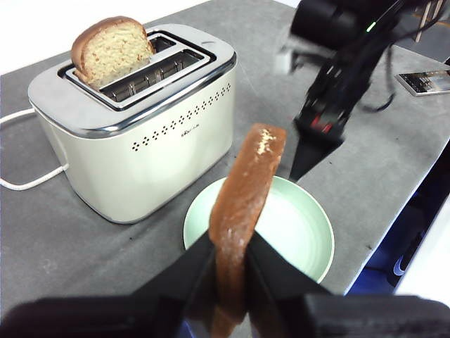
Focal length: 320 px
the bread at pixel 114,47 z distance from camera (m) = 0.385
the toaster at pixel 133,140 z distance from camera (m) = 0.339
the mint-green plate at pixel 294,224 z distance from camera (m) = 0.442
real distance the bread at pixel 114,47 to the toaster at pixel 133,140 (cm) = 12.9
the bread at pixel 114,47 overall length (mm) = 97
